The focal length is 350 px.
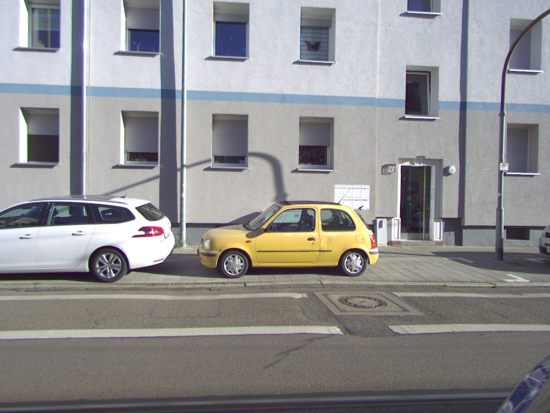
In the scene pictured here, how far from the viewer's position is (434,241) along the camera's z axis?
11.0m

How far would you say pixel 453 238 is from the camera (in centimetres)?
1117

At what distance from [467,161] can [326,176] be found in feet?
14.3

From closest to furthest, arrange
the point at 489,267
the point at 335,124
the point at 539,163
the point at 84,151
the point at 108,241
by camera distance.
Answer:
the point at 108,241 → the point at 489,267 → the point at 84,151 → the point at 335,124 → the point at 539,163

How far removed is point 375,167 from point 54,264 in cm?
851

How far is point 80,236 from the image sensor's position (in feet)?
19.9

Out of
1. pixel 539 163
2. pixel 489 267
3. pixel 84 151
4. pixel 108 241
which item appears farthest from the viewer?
pixel 539 163

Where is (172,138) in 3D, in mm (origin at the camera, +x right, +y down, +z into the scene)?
(-2881, -1845, 9752)

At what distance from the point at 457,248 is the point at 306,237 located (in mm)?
5710

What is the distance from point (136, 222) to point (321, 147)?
6359 mm

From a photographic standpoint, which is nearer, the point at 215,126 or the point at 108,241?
the point at 108,241

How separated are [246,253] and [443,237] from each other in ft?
23.5

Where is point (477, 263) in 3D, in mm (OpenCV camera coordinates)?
(4625, 1258, 8437)

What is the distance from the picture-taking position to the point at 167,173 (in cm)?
976

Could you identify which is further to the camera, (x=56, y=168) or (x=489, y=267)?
(x=56, y=168)

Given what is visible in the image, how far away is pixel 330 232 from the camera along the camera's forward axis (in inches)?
273

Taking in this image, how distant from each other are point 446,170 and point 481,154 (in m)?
1.13

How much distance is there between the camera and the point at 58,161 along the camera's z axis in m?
9.44

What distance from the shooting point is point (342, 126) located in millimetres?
10405

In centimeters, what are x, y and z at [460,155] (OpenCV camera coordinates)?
(555, -147, 1100)

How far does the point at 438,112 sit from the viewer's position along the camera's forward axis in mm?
10939

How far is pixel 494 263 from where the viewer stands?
8.45m
